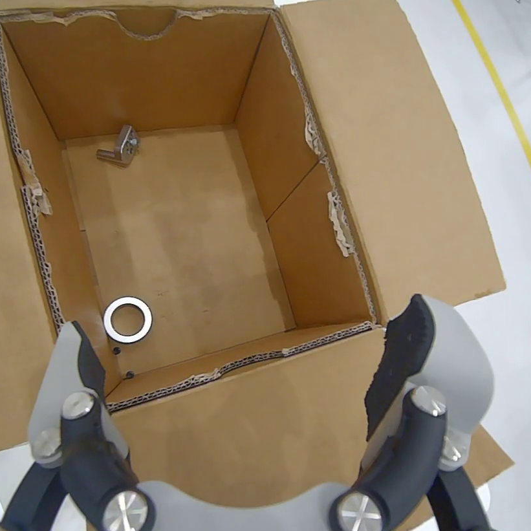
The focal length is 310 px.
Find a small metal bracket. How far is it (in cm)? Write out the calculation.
Location: (119, 148)
Opposite edges: (108, 162), (137, 135)
Apparent size = √((137 - 108)² + (162 - 135)²) = 40 px
True size ≈ 4.5 cm
Depth = focal length × true size / apparent size = 310 × 4.5 / 40 = 34.9 cm
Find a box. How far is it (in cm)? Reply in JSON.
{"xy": [401, 187], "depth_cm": 25.8}
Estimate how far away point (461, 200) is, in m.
0.26
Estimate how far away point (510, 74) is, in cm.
172.1
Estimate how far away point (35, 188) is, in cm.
20.7
